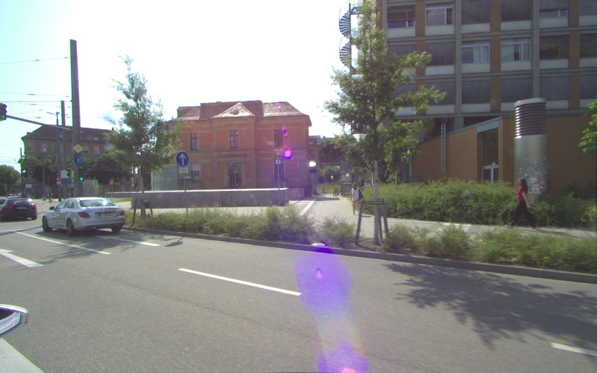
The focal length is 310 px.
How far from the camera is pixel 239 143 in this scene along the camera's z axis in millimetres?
42610

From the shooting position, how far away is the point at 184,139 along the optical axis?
145ft

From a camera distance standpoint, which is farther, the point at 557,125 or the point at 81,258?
the point at 557,125

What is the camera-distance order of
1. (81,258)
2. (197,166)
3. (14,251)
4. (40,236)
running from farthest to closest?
(197,166)
(40,236)
(14,251)
(81,258)

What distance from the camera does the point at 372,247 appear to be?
763cm

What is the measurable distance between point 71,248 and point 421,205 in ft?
41.2

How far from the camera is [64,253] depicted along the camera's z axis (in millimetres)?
8001

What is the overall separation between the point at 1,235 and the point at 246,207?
13.2 metres

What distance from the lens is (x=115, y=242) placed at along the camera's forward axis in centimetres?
991

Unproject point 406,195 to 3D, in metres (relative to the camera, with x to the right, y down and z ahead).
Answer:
(5.04, 0.14, 14.24)

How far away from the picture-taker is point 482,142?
64.9 ft

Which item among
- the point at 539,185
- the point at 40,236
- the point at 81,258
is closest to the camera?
the point at 81,258

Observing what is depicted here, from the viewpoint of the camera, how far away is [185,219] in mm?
11660

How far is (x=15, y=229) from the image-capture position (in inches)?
552

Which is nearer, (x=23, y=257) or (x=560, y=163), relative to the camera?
(x=23, y=257)

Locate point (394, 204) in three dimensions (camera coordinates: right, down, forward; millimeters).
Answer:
(4390, 533, 14033)

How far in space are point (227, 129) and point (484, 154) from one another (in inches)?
1276

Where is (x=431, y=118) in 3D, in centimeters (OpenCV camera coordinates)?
(317, -170, 731)

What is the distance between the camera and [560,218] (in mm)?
9940

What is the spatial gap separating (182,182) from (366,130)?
3145 centimetres

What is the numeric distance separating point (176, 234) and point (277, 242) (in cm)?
481

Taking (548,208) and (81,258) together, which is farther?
(548,208)

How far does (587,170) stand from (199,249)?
2046cm
